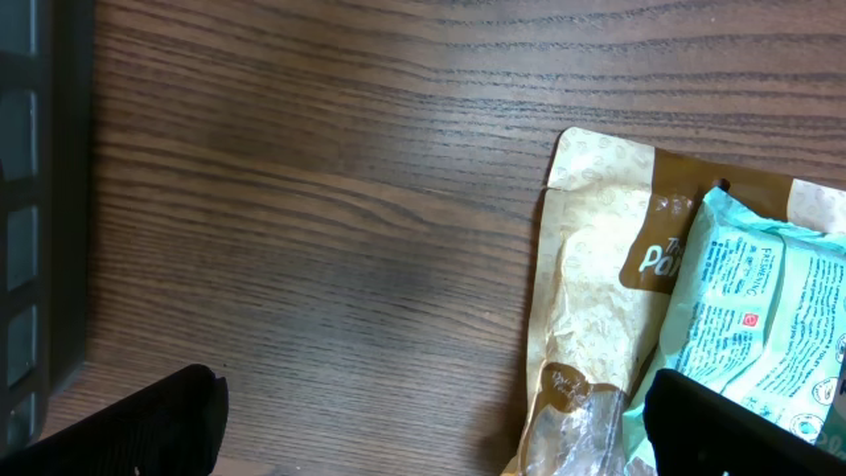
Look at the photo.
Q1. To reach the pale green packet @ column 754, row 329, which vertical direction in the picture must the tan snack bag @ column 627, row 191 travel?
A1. Down.

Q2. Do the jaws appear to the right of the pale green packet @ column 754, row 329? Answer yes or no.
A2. No.

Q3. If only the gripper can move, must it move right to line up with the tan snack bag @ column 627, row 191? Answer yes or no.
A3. Yes.

